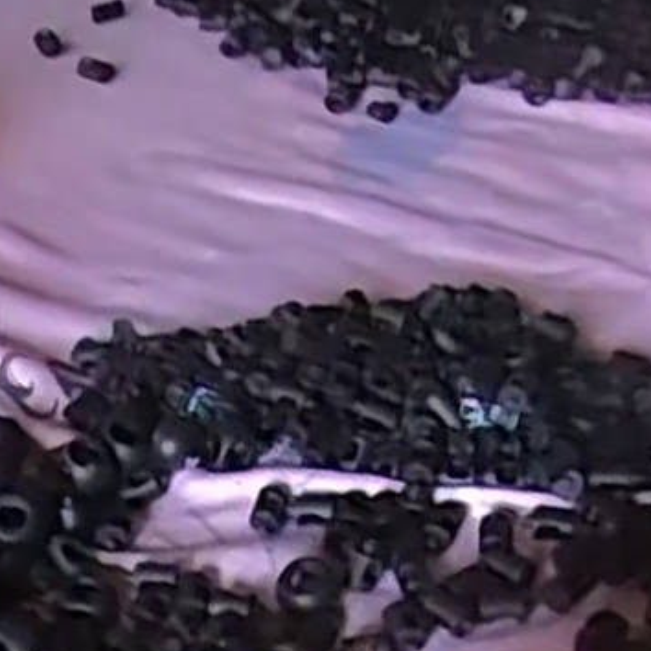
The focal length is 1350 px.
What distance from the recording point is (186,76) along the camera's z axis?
0.704 metres

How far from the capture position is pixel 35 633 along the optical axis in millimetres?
355

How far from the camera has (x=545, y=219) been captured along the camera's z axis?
1.825ft

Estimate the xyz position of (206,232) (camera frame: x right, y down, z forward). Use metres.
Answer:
(-0.049, -0.038, 0.566)

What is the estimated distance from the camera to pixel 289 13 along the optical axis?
731 millimetres

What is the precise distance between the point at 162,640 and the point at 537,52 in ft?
1.306

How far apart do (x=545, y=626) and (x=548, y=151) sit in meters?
0.289

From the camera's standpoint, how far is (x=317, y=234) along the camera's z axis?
55.6 cm

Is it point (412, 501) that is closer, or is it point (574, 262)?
point (412, 501)

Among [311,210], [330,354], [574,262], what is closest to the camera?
[330,354]

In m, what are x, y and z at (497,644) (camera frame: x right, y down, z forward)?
(0.046, 0.085, 0.359)

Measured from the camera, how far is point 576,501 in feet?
1.297

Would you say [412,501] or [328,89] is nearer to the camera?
[412,501]

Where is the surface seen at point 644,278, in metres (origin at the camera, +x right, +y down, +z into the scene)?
(0.116, -0.016, 0.508)

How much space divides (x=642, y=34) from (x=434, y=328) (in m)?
0.265

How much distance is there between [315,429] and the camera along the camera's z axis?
43.1 centimetres

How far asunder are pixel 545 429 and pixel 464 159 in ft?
0.745

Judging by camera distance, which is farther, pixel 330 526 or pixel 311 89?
pixel 311 89

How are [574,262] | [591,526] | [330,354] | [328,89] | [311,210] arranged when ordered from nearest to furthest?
[591,526] < [330,354] < [574,262] < [311,210] < [328,89]

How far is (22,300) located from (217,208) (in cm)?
10.3

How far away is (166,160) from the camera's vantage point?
2.074ft

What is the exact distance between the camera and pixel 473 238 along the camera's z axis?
1.792 ft

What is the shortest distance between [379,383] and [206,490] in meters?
0.066
